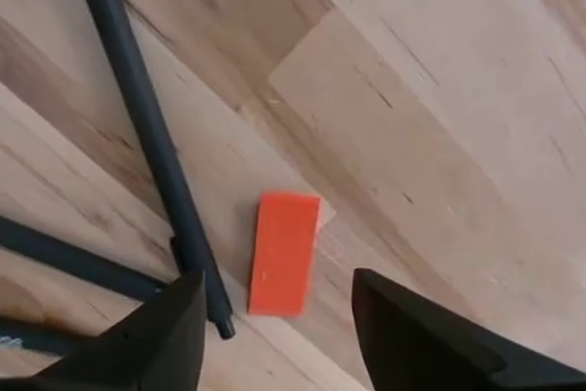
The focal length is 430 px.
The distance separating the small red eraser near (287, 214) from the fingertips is 3.9 centimetres.
